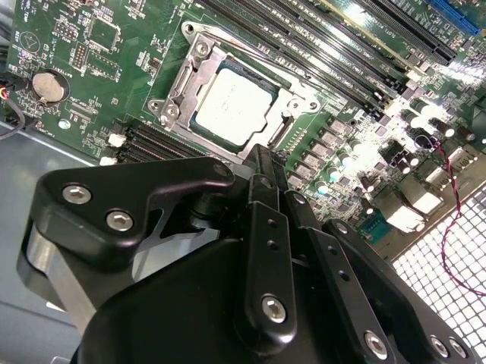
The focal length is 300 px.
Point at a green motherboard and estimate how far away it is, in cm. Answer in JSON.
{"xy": [370, 67], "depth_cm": 19.0}
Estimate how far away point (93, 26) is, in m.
0.184
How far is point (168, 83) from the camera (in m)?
0.200
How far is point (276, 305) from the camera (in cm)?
6.4
